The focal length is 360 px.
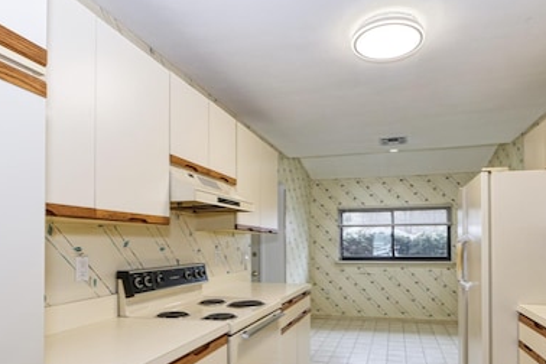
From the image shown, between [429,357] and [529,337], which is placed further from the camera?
[429,357]

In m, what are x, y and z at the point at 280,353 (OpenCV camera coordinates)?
(0.06, 1.12, 2.21)

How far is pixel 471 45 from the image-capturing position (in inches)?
84.7

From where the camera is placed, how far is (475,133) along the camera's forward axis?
12.3ft

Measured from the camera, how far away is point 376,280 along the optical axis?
551cm

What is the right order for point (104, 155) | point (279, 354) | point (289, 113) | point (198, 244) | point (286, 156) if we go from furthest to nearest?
1. point (286, 156)
2. point (289, 113)
3. point (198, 244)
4. point (279, 354)
5. point (104, 155)

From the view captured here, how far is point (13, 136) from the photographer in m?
0.80

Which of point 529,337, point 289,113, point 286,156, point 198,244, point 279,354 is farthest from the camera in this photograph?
point 286,156

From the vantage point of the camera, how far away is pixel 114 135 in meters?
1.55

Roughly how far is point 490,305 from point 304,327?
140 cm

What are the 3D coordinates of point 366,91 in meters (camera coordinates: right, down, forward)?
(0.73, -0.66, 2.84)

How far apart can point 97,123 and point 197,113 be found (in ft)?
2.53

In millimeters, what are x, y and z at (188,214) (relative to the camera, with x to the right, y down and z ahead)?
(-571, 245, 2516)

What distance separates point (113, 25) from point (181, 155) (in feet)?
2.47

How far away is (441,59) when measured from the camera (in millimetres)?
2321

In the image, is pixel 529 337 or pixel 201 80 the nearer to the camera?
pixel 529 337

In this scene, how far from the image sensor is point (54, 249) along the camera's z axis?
5.11 feet

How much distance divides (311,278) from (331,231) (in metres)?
0.84

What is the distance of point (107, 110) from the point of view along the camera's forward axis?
152cm

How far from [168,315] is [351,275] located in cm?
430

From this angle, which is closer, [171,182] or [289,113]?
[171,182]

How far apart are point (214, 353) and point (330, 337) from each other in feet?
11.2

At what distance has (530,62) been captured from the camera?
2310mm
